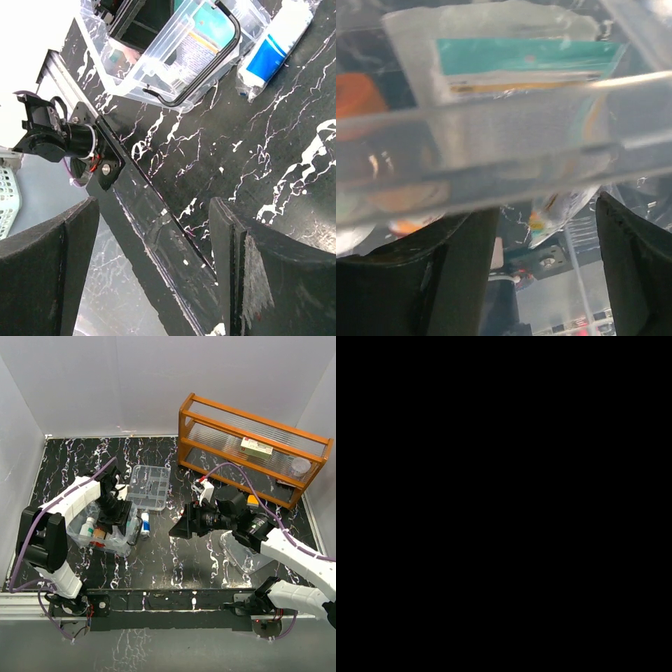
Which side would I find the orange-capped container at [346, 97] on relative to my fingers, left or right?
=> left
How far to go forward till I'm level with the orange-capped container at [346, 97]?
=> about 0.6 in
